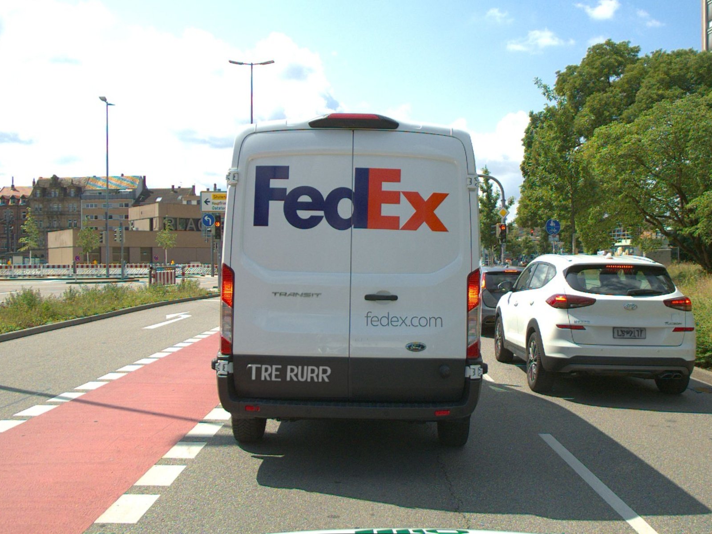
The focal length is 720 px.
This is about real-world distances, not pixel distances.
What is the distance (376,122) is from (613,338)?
4332 millimetres

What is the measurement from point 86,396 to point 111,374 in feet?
5.07

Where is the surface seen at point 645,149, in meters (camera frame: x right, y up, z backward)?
(13.52, 5.23, -33.19)

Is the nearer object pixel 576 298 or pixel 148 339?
pixel 576 298

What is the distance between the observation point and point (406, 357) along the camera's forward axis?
16.8 feet

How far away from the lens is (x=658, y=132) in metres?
29.4

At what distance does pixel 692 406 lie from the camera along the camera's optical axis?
782 cm

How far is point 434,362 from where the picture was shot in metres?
5.05

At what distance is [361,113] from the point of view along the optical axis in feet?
17.0

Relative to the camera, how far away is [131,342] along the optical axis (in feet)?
43.4

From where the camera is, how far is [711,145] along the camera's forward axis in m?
29.1

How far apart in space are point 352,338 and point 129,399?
12.8 feet

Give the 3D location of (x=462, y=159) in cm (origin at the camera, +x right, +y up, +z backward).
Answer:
(78, 75, -524)

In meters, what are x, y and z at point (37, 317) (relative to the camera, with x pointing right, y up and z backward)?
(-6.83, -1.03, -15.60)

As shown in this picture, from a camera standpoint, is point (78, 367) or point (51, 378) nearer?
point (51, 378)

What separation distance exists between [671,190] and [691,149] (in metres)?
2.24

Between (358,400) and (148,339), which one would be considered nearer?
(358,400)

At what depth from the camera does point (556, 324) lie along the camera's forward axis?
8.23 metres

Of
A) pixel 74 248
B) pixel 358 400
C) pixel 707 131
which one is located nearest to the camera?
pixel 358 400

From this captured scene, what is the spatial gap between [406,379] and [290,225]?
1348 mm

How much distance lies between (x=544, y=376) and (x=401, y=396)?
3954 mm

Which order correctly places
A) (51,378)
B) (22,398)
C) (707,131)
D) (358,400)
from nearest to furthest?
1. (358,400)
2. (22,398)
3. (51,378)
4. (707,131)

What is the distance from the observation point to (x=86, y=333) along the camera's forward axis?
14.7m
